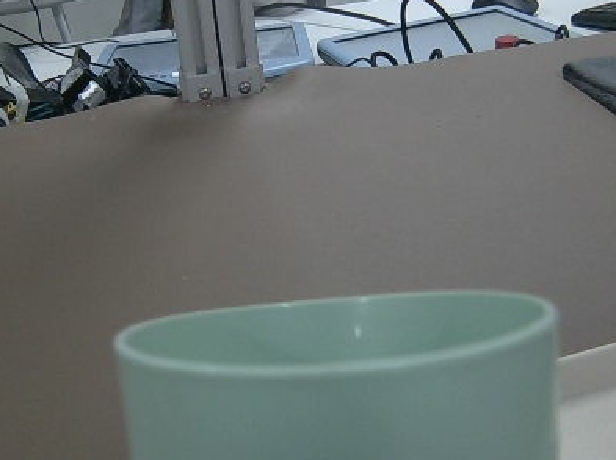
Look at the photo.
Relative to the camera, is pixel (532,57) farther off than pixel (262,213)? True or false? True
If you measured straight from pixel (193,294) to pixel (235,443) with a ruler, what would you get? Tell me briefly. That's roughly 231 millimeters.
How far is pixel (212,0) from me, looking through this camera? Tell me briefly. It's 562 millimeters away.
Does the camera see pixel (235,443) at a greater distance than pixel (193,294)? True or false? False
